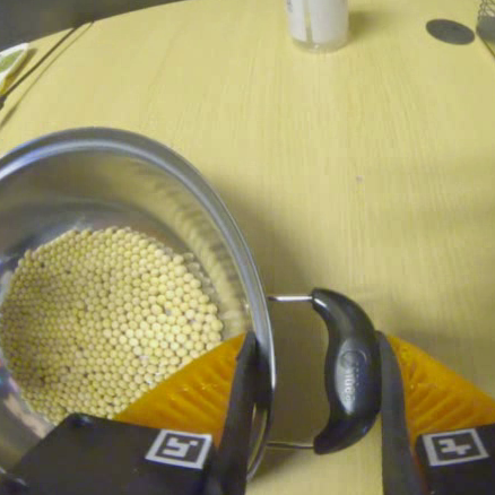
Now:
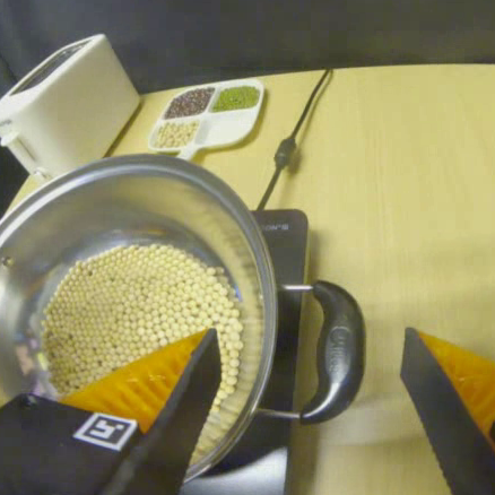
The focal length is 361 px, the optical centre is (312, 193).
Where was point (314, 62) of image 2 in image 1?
hidden
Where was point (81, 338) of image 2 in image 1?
[44, 341]
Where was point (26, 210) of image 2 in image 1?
out of view
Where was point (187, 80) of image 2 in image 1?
hidden
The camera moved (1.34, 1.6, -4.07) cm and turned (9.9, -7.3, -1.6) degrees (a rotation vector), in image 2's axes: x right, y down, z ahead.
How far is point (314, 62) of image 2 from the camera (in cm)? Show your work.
In image 1: hidden, so can't triangulate
Depth: about 55.2 cm
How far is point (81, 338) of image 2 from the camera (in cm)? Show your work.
In image 1: (44, 341)
Lens distortion: too large to triangulate
Depth: about 22.0 cm
